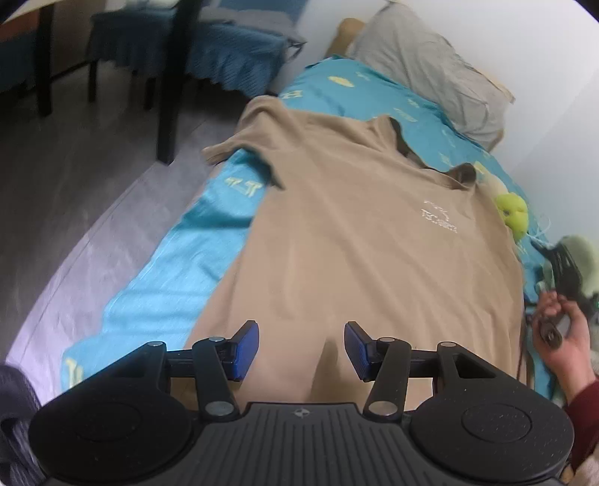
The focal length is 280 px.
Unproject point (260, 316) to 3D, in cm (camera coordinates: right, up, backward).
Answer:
(-3.1, -4.2, -20.1)

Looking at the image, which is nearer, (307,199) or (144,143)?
(307,199)

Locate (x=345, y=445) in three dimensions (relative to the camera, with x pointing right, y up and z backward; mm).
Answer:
(9, -39, -48)

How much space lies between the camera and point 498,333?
0.274 meters

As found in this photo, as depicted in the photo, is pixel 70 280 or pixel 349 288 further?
pixel 70 280

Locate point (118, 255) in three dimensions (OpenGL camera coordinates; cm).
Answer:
(-47.3, 0.8, -60.3)

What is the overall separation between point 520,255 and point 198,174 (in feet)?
3.224

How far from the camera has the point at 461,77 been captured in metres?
0.778

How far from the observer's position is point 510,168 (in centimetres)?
114.4

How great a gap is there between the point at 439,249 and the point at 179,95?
31.73 inches

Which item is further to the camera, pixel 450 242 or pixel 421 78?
pixel 421 78

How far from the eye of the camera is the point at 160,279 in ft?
0.691

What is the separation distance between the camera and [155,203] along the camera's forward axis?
726 mm

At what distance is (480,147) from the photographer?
91.8cm

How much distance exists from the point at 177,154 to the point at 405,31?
967 millimetres

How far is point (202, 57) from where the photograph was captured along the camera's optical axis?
0.733 metres

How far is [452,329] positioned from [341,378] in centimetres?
13.9

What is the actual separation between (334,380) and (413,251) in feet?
0.579

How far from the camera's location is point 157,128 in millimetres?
892

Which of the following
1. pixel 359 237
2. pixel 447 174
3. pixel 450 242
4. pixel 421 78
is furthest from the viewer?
pixel 421 78

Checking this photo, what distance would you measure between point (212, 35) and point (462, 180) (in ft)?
2.854

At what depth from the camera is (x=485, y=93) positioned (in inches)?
31.48

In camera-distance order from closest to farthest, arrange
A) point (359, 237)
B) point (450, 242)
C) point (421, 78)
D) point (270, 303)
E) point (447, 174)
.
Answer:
point (270, 303), point (359, 237), point (450, 242), point (447, 174), point (421, 78)
